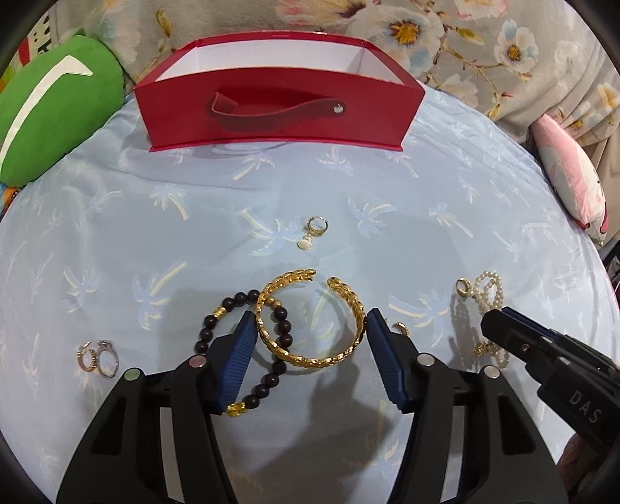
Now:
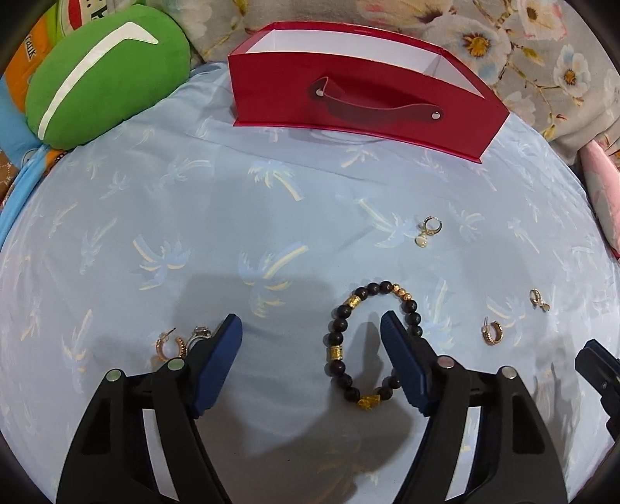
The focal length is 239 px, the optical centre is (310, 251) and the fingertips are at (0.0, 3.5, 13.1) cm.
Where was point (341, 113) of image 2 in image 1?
[233, 126]
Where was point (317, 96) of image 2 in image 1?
[216, 112]
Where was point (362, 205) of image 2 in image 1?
[244, 215]
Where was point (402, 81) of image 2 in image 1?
[301, 81]
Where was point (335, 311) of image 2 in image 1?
[204, 321]
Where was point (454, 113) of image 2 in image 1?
[359, 103]
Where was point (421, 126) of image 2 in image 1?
[325, 122]
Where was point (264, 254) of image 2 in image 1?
[152, 274]
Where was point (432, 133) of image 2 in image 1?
[340, 128]
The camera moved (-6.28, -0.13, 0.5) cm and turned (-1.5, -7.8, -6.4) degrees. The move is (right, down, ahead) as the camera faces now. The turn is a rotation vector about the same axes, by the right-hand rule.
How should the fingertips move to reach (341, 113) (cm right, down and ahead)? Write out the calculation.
In image 1: (233, 126)
Lens distortion: too large to triangulate
Depth by eye ≈ 19.9 cm
Right of the camera ≈ 3.0 cm
Down from the camera ≈ -13.2 cm
Offset = (right, down, depth) − fingertips = (3.0, -13.2, 19.9) − (0.0, 3.5, 13.1) = (3.0, -16.7, 6.8) cm
Would closing now pinch that exact spot? no
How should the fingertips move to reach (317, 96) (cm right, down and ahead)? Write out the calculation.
In image 1: (216, 112)
Lens distortion: too large to triangulate
Depth by eye ≈ 21.1 cm
Right of the camera ≈ 0.8 cm
Down from the camera ≈ -16.2 cm
Offset = (right, down, depth) − fingertips = (0.8, -16.2, 21.1) − (0.0, 3.5, 13.1) = (0.8, -19.7, 8.0) cm
Would closing now pinch that exact spot? no
